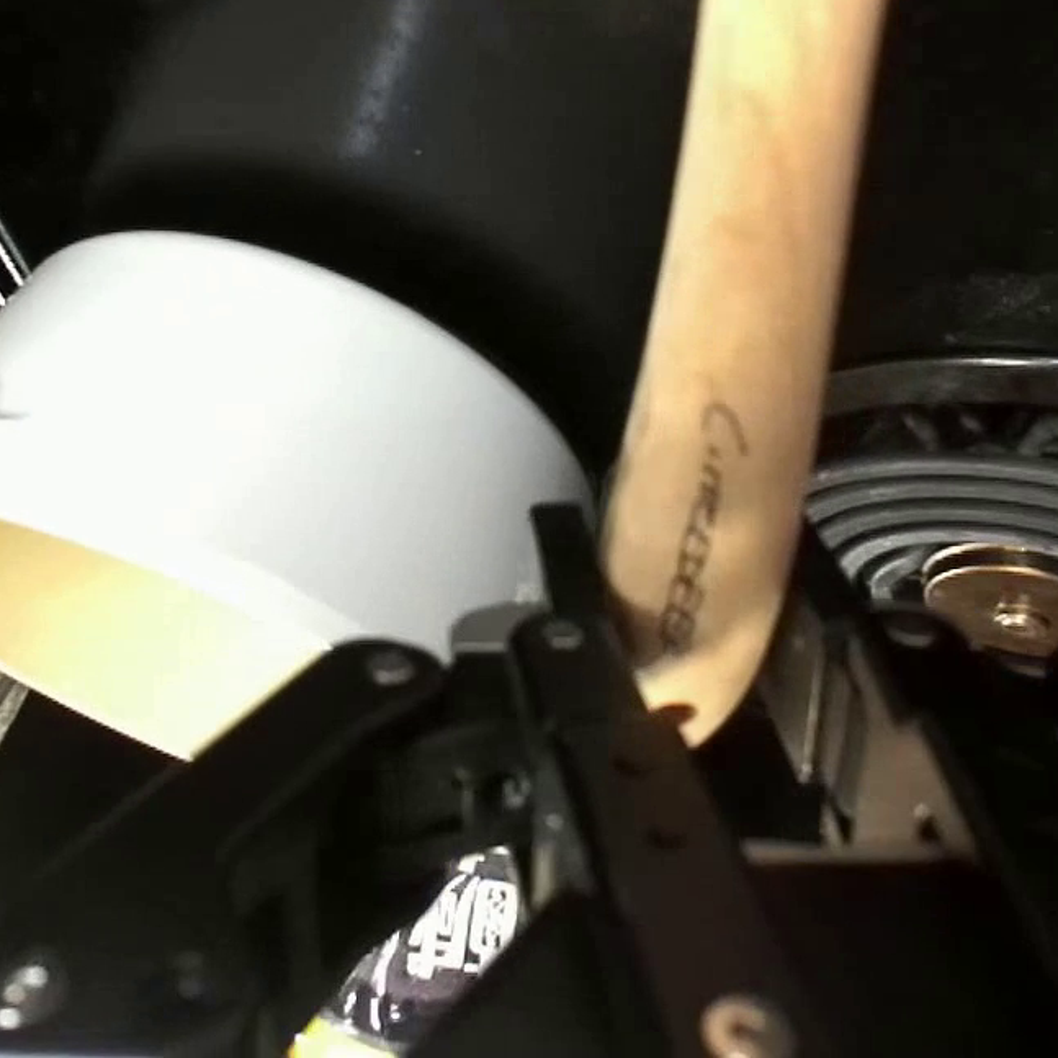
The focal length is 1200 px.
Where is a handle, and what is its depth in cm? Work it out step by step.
Pixel: (702, 524)
Opposite edges: (658, 287), (832, 317)
Apparent span = sqrt((832 - 658)**2 + (317 - 287)**2) = 177 px
Physical span ~ 2.0 cm
Distance from the camera = focal length * physical span / apparent span = 1200 * 2.0 / 177 = 13.6 cm
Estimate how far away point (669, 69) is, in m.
0.261
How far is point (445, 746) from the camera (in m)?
0.118
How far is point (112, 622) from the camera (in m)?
0.479
